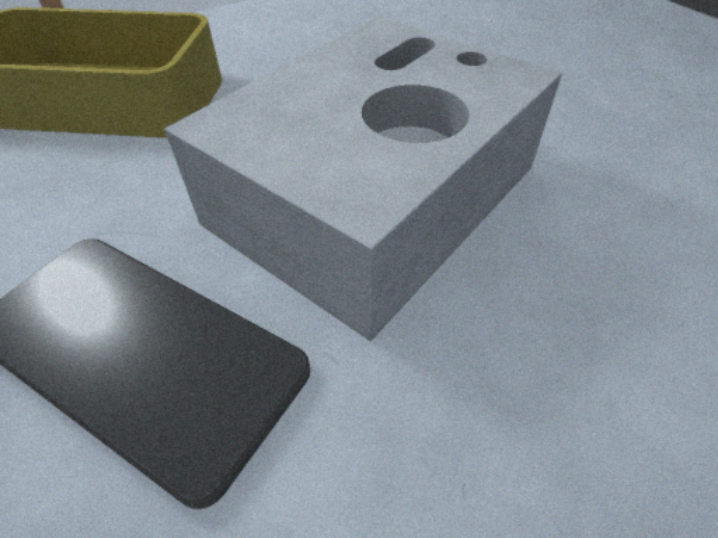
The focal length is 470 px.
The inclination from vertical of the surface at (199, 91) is 0 deg.
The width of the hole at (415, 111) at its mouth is 0.05 m.
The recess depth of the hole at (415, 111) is 0.02 m.
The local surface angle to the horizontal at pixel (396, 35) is 1 deg.
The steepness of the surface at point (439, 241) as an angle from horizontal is 90 deg.
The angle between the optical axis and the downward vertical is 41 deg.
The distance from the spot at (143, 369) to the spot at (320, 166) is 0.11 m.
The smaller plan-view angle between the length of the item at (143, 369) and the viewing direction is 58 deg.
